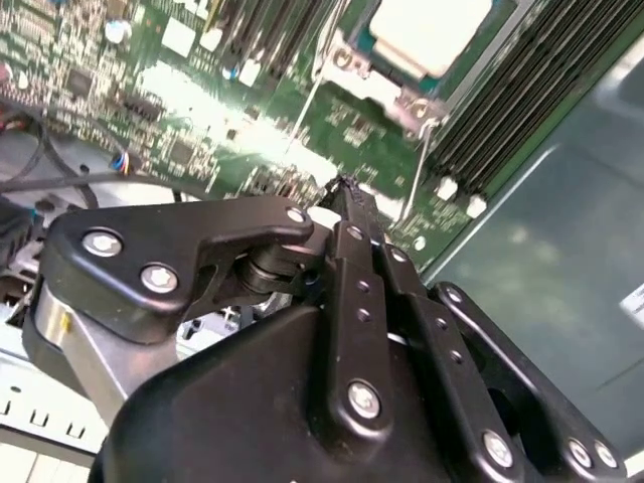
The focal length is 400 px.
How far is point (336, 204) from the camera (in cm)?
16.0
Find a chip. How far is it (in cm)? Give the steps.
Position in the image: (78, 81)
Edge pixels: (67, 79), (90, 87)
Span in the image = √((90 − 67)² + (87 − 79)²) = 24 px
Real span ≈ 1.2 cm
Distance from the camera = focal length × real span ÷ span in the image = 400 × 1.2 ÷ 24 = 20.0 cm
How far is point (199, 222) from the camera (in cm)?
9.3
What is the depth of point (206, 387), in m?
0.061
